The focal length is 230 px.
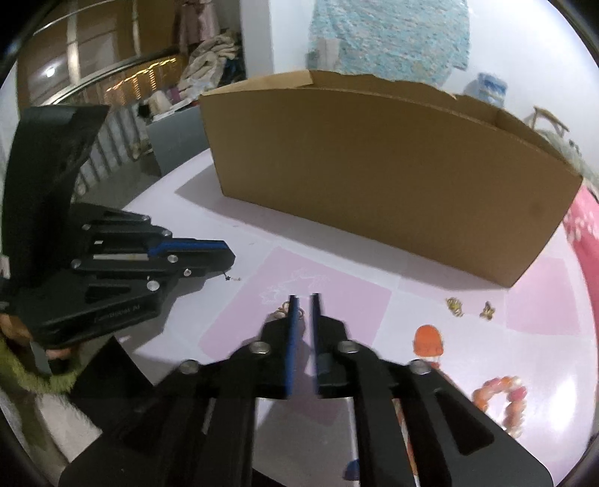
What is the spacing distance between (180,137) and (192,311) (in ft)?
4.776

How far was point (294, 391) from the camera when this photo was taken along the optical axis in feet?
0.356

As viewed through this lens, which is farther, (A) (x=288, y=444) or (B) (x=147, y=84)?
(B) (x=147, y=84)

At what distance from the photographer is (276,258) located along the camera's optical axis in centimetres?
17.5

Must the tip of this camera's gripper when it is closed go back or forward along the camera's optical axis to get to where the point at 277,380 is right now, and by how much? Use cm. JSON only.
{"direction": "back", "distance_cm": 6.2}

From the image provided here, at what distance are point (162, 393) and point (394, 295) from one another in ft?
0.469

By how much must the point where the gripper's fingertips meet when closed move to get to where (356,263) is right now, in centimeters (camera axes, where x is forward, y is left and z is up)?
(3.7, -3.5, 2.4)

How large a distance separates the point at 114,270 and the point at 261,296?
0.099 metres

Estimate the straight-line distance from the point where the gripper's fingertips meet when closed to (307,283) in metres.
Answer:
0.031

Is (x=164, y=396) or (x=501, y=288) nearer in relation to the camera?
(x=164, y=396)

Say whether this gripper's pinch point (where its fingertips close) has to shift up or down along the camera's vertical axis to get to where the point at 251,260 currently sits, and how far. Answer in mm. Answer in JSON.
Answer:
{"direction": "up", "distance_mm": 26}

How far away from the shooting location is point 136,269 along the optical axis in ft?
0.362

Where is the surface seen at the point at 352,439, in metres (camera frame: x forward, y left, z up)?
(0.087, -0.024, -0.100)

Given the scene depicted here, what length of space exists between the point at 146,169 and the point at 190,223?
6.074 ft

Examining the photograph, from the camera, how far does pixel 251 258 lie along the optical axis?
17.6cm

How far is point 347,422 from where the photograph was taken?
9.4 cm

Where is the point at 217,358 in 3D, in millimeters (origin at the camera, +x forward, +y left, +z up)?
(122, 55, -68)

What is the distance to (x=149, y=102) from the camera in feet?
3.844

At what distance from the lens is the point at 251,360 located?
0.239 feet

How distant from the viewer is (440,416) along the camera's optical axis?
0.045 metres

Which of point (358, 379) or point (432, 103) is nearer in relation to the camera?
point (358, 379)

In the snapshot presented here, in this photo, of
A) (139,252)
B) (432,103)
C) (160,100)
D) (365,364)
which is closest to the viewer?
(365,364)

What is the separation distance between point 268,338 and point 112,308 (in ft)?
0.275

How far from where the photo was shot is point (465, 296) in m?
0.139

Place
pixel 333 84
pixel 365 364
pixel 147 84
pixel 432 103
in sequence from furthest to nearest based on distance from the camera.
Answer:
pixel 147 84, pixel 333 84, pixel 432 103, pixel 365 364

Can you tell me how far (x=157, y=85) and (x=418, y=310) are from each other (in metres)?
2.682

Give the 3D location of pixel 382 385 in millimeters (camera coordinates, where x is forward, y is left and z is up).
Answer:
(60, -24, -43)
